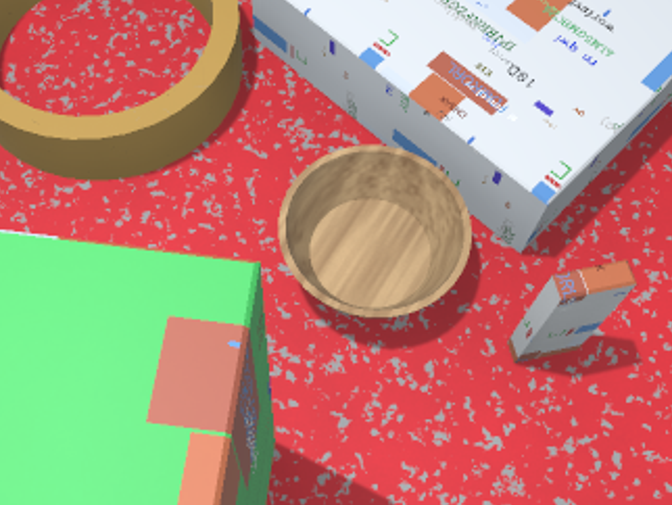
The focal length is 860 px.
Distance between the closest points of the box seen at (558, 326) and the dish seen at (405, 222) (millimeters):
21
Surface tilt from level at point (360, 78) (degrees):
90
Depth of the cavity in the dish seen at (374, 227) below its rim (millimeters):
16
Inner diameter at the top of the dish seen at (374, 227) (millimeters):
52
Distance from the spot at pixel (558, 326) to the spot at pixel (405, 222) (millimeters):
60
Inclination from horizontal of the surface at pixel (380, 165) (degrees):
68
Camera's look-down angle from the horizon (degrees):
64
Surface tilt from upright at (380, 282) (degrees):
90
